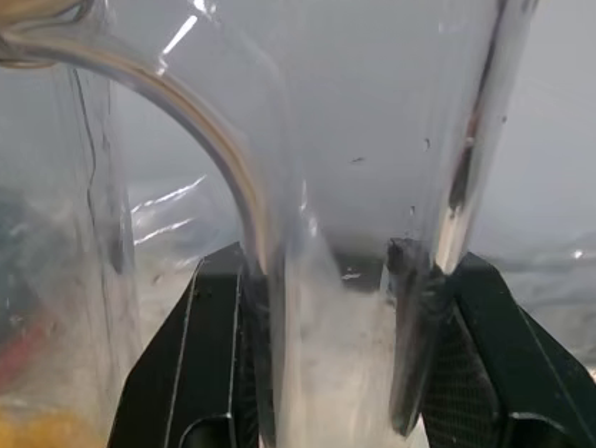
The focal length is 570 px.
Query: Estimate how far from the lens the point at (x=423, y=369) is. Measure in centimeters.
Result: Approx. 8.5 cm
Query: Report the depth value at the point at (x=546, y=391). Measure in centimeters.
Result: Approx. 6.3 cm
Query: Report the depth value at the point at (x=478, y=390). Measure in centimeters.
Result: Approx. 6.7 cm
Query: Distance of the point at (x=496, y=278) relative to the point at (x=223, y=278) (centimeters)?
Result: Approx. 3.7 cm
Query: What's the z-distance of the point at (x=512, y=319) from the camera (centimeters)?
Result: Approx. 7.2 cm
Query: Looking at this photo, what's the depth of the point at (x=582, y=392) (centimeters)?
Result: Approx. 6.4 cm
Query: What's the depth to the point at (x=496, y=278) (centimeters)?
Result: Approx. 7.9 cm
